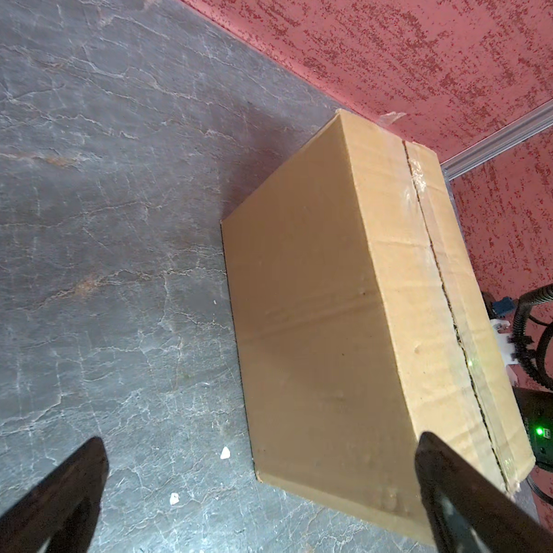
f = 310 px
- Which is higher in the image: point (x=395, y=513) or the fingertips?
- The fingertips.
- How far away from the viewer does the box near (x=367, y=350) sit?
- Around 17 centimeters.
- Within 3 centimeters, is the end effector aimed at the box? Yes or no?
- no
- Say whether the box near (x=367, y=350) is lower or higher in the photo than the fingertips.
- Higher.
